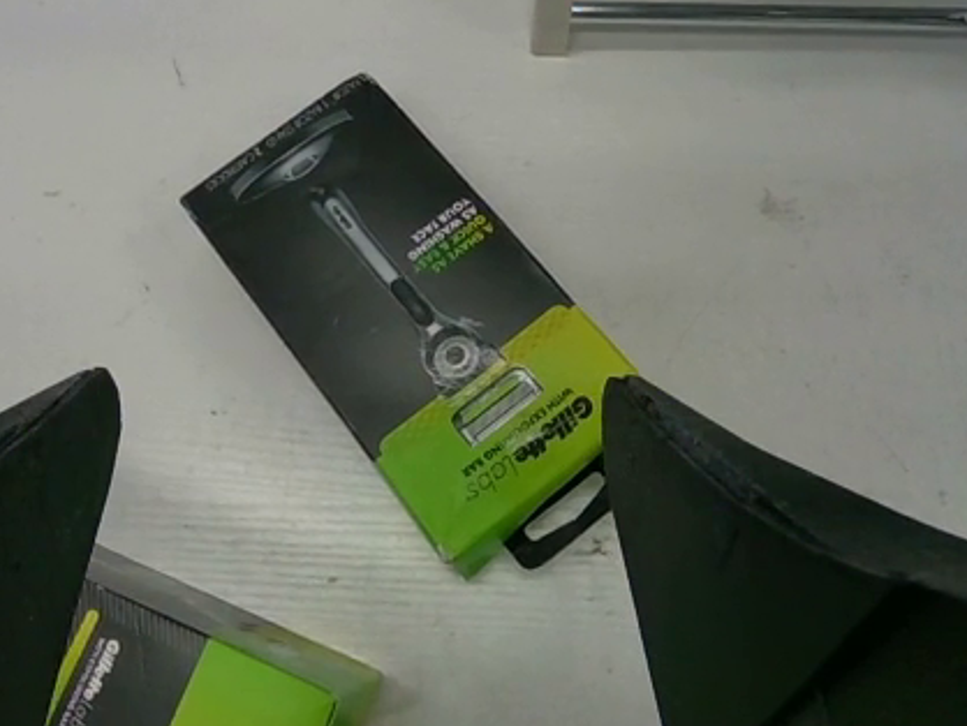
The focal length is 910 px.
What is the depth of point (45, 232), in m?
0.439
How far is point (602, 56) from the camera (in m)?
0.440
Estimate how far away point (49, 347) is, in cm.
41.8
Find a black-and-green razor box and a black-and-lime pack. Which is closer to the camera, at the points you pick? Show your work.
Black-and-green razor box: pixel (200, 715), depth ~ 26.8 cm
Black-and-lime pack: pixel (461, 366), depth ~ 34.0 cm
Comparison: 26.8 < 34.0
Closer: black-and-green razor box
